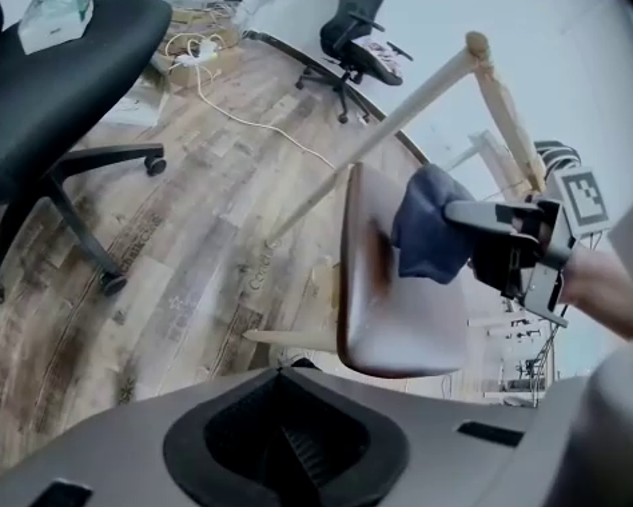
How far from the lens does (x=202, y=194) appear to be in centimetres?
58.1

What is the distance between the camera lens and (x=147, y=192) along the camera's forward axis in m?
0.47

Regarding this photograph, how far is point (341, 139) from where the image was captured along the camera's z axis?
4.063ft

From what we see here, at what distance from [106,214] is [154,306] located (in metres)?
0.31

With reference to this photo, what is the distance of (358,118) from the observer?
62.52 inches

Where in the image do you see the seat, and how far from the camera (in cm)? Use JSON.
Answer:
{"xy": [387, 326], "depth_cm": 23.4}

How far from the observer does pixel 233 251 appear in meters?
0.58

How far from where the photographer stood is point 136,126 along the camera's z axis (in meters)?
0.51

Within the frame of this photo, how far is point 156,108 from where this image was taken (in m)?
0.56

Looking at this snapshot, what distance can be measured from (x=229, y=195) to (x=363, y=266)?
0.57m

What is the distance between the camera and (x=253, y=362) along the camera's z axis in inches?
19.67

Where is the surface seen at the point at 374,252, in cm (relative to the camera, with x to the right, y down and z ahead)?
(7.6, -0.1, 26.4)

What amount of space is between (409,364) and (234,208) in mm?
632

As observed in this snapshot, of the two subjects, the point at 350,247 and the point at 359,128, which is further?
the point at 359,128

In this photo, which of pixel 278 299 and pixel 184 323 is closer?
pixel 184 323

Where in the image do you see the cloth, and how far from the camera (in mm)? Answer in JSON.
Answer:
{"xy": [430, 226], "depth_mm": 239}

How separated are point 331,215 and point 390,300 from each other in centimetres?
68.7

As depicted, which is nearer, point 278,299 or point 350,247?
point 350,247

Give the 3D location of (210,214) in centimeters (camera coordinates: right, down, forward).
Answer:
(-32.8, -13.1, 57.5)
